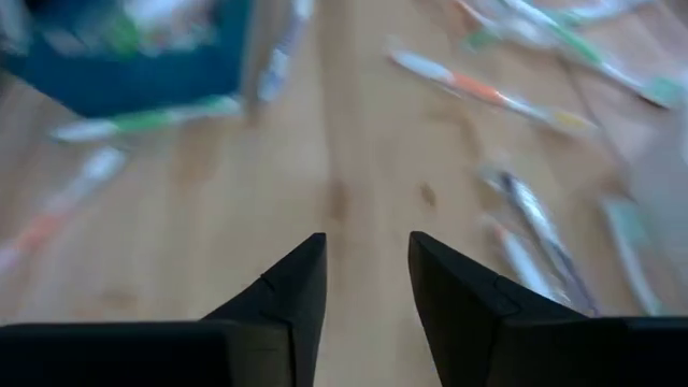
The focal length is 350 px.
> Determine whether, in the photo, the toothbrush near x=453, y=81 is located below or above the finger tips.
Above.
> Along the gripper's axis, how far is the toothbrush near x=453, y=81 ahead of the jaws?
Around 22.7 cm.
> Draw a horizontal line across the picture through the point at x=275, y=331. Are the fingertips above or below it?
Above.
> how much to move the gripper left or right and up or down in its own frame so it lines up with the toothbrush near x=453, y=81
8.7 cm to the right / 3.8 cm up.
